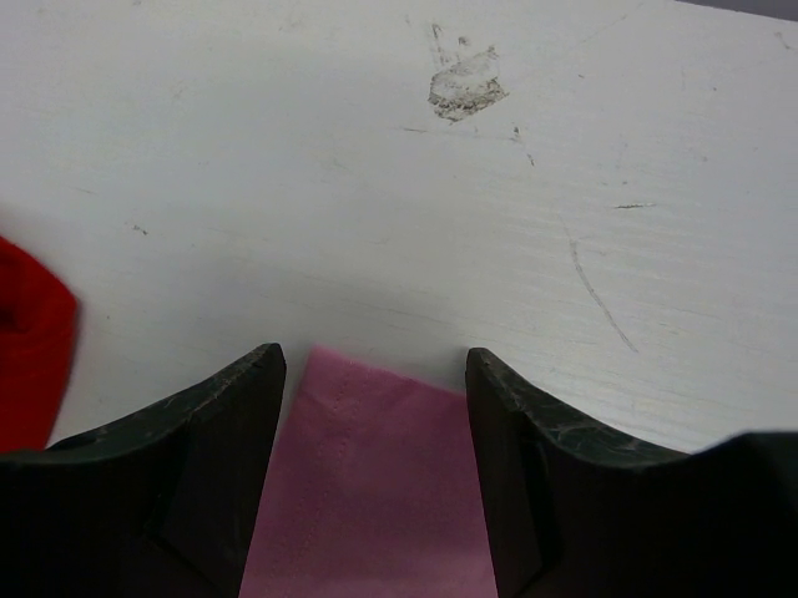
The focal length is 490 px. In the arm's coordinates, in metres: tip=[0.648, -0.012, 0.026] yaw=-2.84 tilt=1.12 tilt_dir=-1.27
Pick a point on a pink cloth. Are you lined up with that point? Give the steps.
Pink cloth: pixel (369, 513)
Spot straight below the gripper: (372, 360)
Error right in the image ≈ -0.001 m
Error up in the image ≈ -0.046 m
Image right, in the arm's axes = (cos(yaw), sin(yaw)) = (cos(-2.84), sin(-2.84)) = (-0.955, -0.297)
Image up, in the arm's axes = (-sin(yaw), cos(yaw)) = (0.297, -0.955)
Move = error right × image right + error up × image up = -0.001 × (-0.955, -0.297) + (-0.046) × (0.297, -0.955) = (-0.013, 0.044) m
Target = tip + move = (0.648, -0.012) + (-0.013, 0.044) = (0.635, 0.032) m
Length of the move = √((-0.013)² + 0.044²) = 0.046 m
Lined up (within 0.02 m)? 0.046 ≥ 0.02, so no
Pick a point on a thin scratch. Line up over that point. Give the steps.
Thin scratch: pixel (571, 243)
Spot straight below the gripper: (372, 360)
Error right in the image ≈ 0.064 m
Error up in the image ≈ 0.038 m
Image right, in the arm's axes = (cos(yaw), sin(yaw)) = (cos(-2.84), sin(-2.84)) = (-0.955, -0.297)
Image up, in the arm's axes = (-sin(yaw), cos(yaw)) = (0.297, -0.955)
Move = error right × image right + error up × image up = 0.064 × (-0.955, -0.297) + 0.038 × (0.297, -0.955) = (-0.050, -0.055) m
Target = tip + move = (0.648, -0.012) + (-0.050, -0.055) = (0.598, -0.067) m
Length of the move = √((-0.050)² + (-0.055)²) = 0.074 m
Lined up before moving (within 0.02 m)? 0.074 ≥ 0.02, so no
